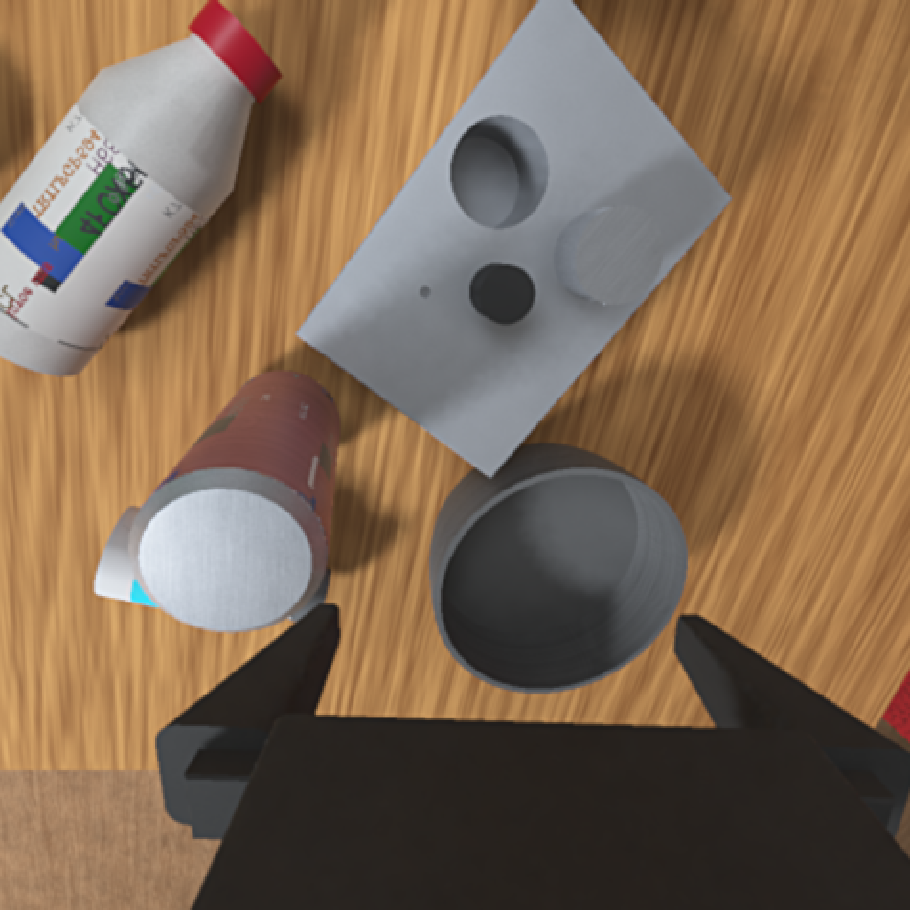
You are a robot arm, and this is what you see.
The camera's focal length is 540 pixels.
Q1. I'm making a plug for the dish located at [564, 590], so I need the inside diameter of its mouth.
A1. 5.0 inches

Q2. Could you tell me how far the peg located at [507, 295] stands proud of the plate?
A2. 0.8 inches

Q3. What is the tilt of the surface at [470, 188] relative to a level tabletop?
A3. 0 deg

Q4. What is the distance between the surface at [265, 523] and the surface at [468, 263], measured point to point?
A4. 5.1 inches

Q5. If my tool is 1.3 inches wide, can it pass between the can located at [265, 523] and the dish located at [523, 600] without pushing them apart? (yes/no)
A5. yes

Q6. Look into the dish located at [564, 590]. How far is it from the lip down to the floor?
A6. 1.6 inches

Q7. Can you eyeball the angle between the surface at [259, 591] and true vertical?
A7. 90 deg

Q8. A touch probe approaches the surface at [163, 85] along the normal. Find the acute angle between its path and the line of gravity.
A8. 27 deg

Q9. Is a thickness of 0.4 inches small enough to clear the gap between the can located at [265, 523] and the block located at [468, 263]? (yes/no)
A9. yes

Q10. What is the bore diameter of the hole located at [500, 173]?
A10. 1.5 inches

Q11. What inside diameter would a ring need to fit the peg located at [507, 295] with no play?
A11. 0.8 inches

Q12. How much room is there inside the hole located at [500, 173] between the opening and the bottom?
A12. 1.7 inches

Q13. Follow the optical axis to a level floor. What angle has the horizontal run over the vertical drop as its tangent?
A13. 23 deg

